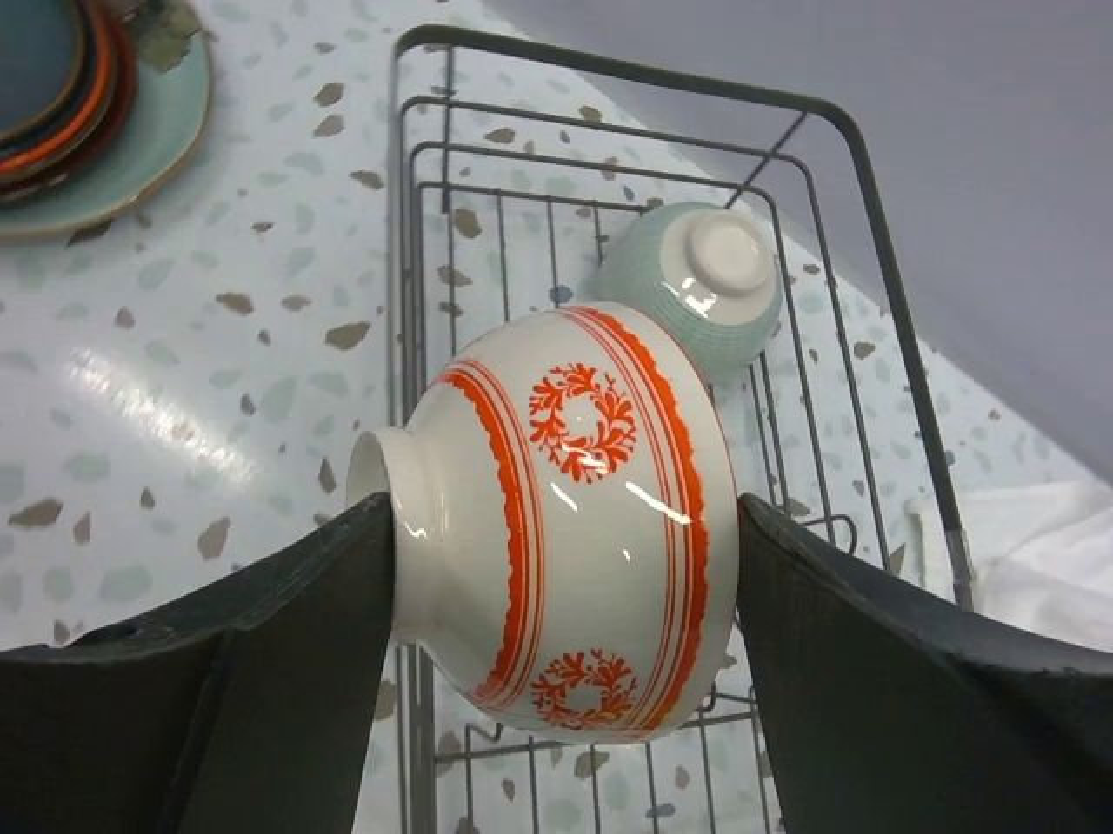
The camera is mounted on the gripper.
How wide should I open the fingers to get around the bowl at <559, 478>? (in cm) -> 6.9 centimeters
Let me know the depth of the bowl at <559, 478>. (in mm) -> 125 millimeters
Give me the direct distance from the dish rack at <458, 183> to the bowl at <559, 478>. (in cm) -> 34.0 centimeters
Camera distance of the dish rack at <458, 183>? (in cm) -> 41.8 centimeters
